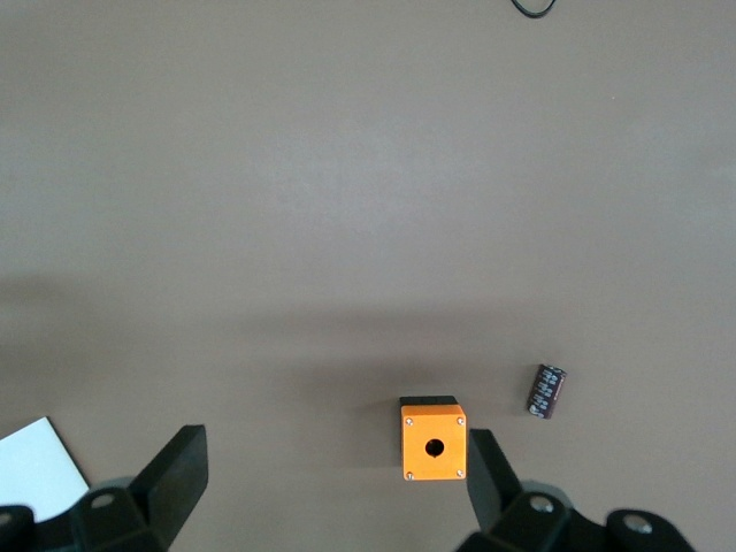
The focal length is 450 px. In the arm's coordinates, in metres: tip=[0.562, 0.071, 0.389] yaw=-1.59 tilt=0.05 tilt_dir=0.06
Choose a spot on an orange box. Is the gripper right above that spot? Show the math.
Orange box: at (434, 439)
Spot straight below the gripper: (360, 306)
Error right in the image: about 0.086 m
Error up in the image: about -0.156 m
Image right, in the arm's axes = (cos(yaw), sin(yaw)) = (cos(-1.59), sin(-1.59)) = (-0.019, -1.000)
Image up, in the arm's axes = (-sin(yaw), cos(yaw)) = (1.000, -0.019)
Move = error right * image right + error up * image up = 0.086 * (-0.019, -1.000) + (-0.156) * (1.000, -0.019) = (-0.158, -0.083) m
New position = tip + move = (0.562, 0.071) + (-0.158, -0.083) = (0.404, -0.012) m
Length of the move = sqrt((-0.158)^2 + (-0.083)^2) = 0.178 m
Lined up (within 0.02 m)? 0.178 >= 0.02, so no
